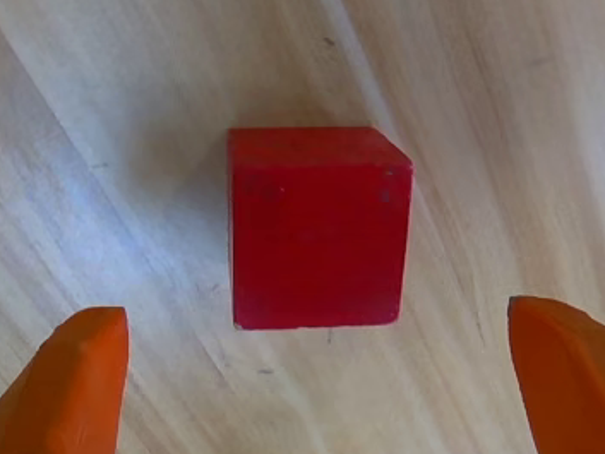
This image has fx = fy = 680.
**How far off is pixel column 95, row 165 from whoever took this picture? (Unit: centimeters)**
18.0 centimeters

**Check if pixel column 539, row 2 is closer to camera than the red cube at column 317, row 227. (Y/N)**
N

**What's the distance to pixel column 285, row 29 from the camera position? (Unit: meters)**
0.175 meters

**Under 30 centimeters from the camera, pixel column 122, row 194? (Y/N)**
Y

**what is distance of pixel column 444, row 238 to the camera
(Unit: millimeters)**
202 millimeters

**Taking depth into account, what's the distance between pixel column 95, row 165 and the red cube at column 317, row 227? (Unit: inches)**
2.7 inches

